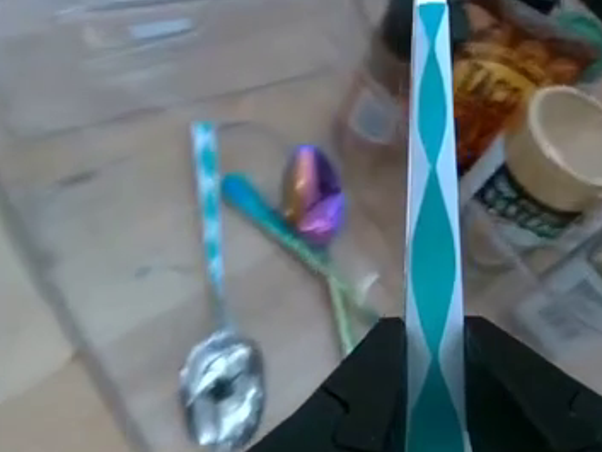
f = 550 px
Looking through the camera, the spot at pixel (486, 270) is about 0.31 metres away.
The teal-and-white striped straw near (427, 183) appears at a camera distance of 0.11 metres.
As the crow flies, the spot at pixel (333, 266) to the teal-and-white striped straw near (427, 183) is 0.21 metres.
